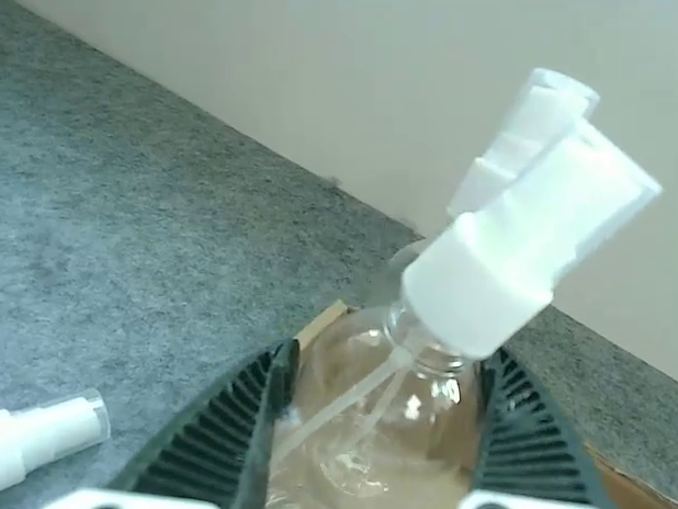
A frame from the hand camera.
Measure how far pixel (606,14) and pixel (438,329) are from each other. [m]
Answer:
approximately 0.236m
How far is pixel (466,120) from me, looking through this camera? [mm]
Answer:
approximately 297mm
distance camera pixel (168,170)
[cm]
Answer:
approximately 30.6cm
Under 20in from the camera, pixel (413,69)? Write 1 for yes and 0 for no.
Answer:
1
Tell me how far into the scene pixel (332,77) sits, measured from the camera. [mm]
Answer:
approximately 331mm
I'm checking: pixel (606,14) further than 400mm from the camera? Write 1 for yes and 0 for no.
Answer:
0
